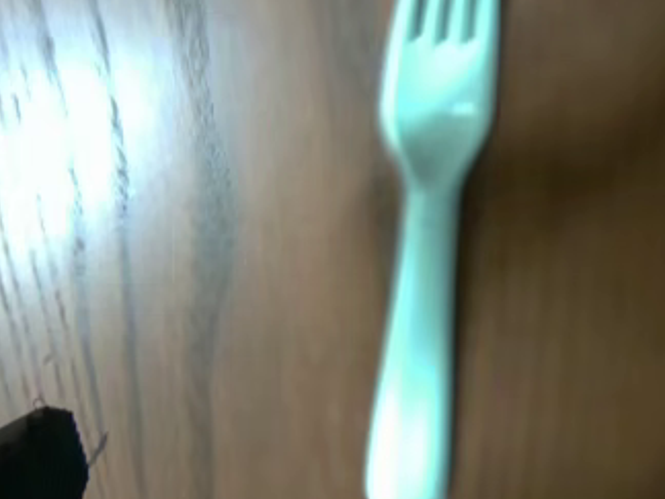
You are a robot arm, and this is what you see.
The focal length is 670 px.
side shift to align with the white fork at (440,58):
right 1.7 cm
L/R offset from the jaws to the pale handle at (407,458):
right 1.0 cm
the white fork along-axis offset from the gripper tips:
9.0 cm
end effector to the pale handle axial:
7.2 cm
